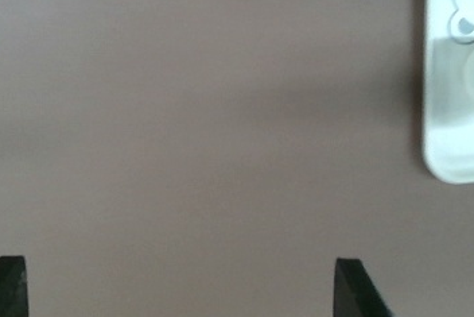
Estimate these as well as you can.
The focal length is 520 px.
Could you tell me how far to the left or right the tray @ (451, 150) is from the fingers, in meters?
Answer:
0.213 m to the right.
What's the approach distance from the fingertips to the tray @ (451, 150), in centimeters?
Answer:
27.9 cm.
